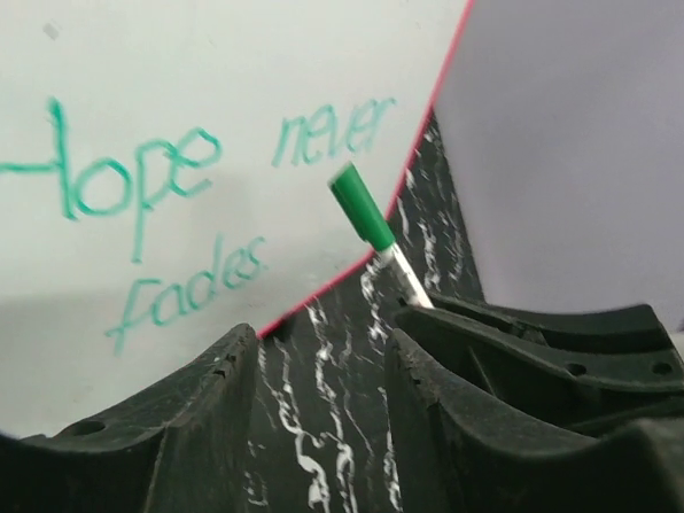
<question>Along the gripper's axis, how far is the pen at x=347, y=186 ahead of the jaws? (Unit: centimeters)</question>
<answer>Roughly 8.3 centimeters</answer>
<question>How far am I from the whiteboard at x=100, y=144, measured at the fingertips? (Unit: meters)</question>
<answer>Roughly 0.116 meters</answer>
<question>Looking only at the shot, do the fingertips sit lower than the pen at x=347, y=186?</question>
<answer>Yes</answer>
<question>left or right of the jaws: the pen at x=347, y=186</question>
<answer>Right</answer>
